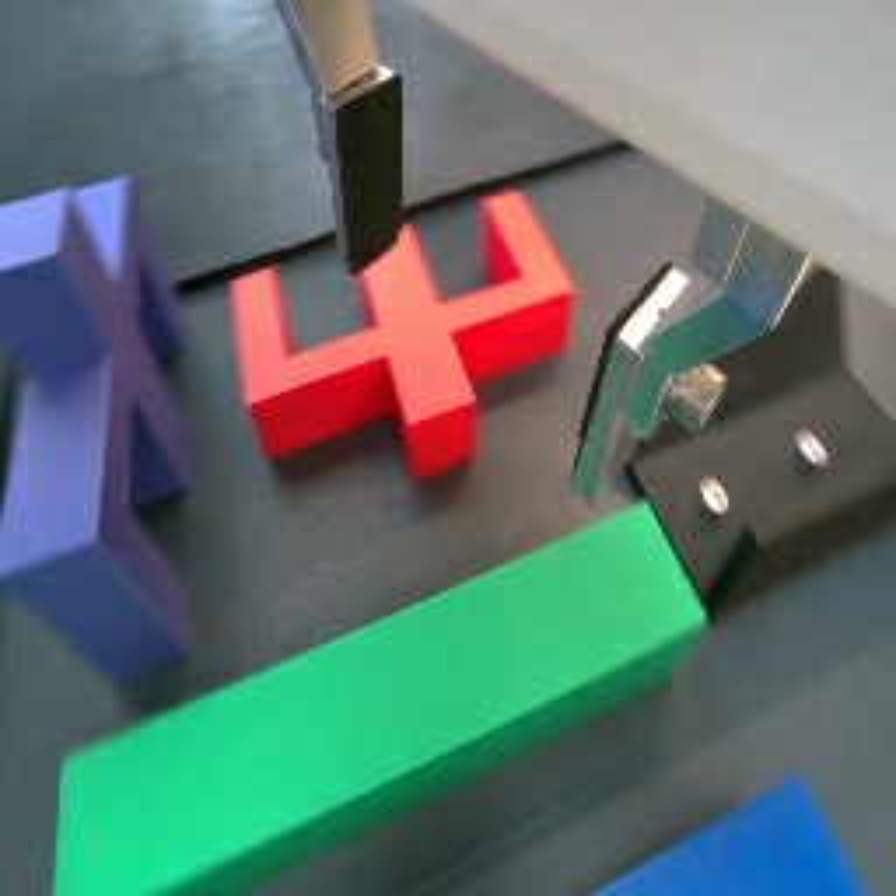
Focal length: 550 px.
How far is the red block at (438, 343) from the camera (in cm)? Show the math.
Physical size ~ 15.2 cm
Edge pixels: (247, 405), (570, 301)
Size in pixels = sqrt((570 - 247)**2 + (405 - 301)**2) = 339 px
Depth = focal length * physical size / size in pixels = 550 * 15.2 / 339 = 24.7 cm
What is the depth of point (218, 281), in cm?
31.7
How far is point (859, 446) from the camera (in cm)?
23.9
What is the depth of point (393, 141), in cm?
14.6
